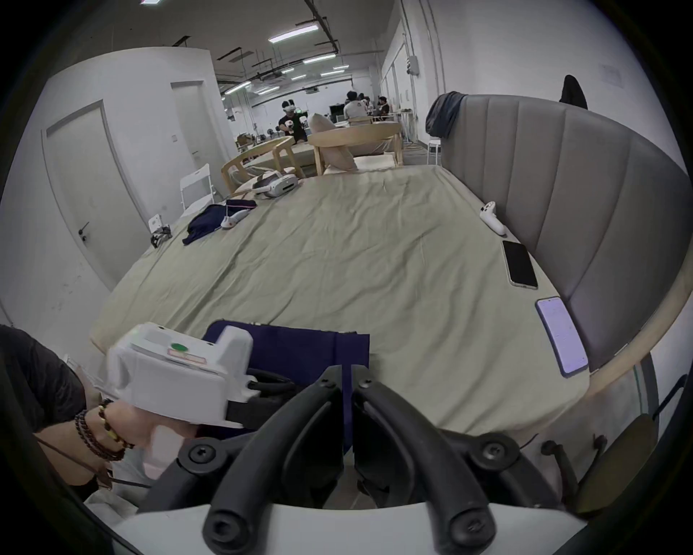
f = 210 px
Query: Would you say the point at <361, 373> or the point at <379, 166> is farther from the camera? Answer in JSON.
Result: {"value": "point at <379, 166>"}
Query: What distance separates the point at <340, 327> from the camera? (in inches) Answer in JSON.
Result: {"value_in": 13.7}
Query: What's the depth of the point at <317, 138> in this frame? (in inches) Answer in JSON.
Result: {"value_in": 37.0}
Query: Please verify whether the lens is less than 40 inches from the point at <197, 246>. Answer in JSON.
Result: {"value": true}
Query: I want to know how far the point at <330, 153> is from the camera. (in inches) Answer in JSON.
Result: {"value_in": 41.3}
